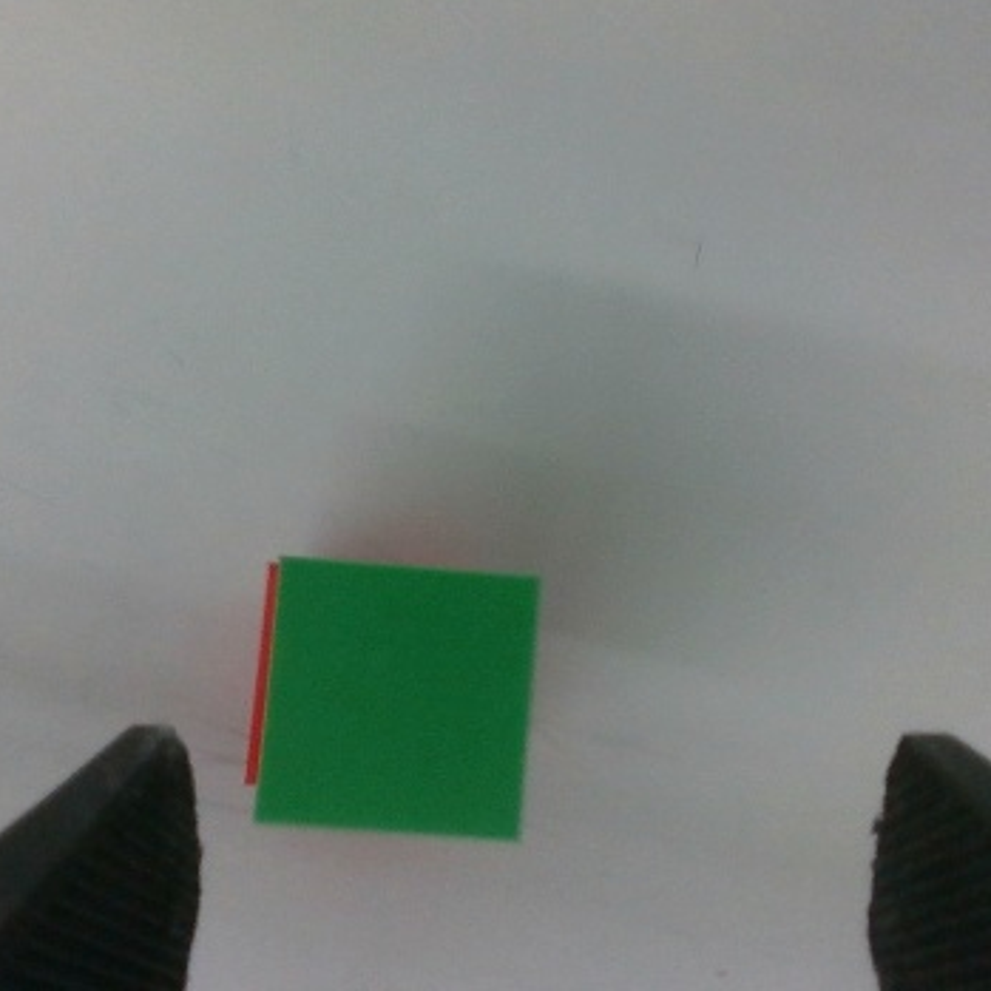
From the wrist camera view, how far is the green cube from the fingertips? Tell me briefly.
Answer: The straight-line distance between the gripper tips and the green cube is 4.8 inches.
